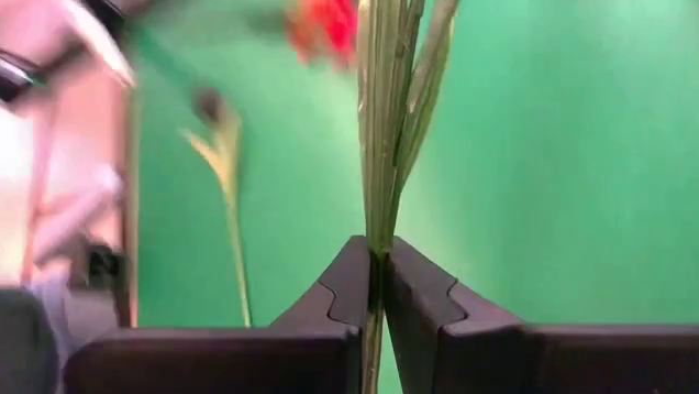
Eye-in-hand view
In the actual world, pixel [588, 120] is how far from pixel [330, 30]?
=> About 27.5 cm.
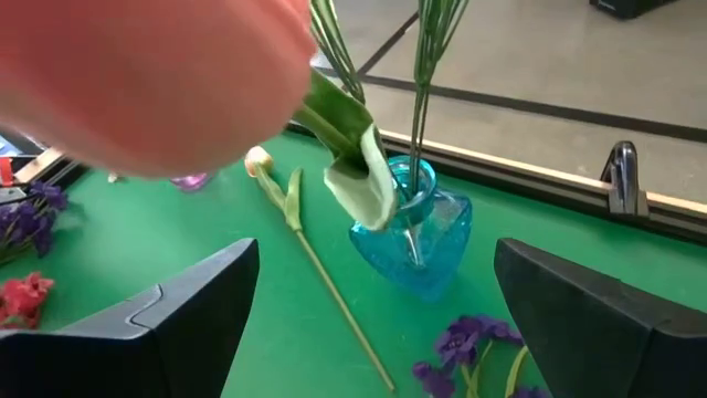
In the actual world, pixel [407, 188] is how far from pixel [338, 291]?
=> About 14.9 cm.
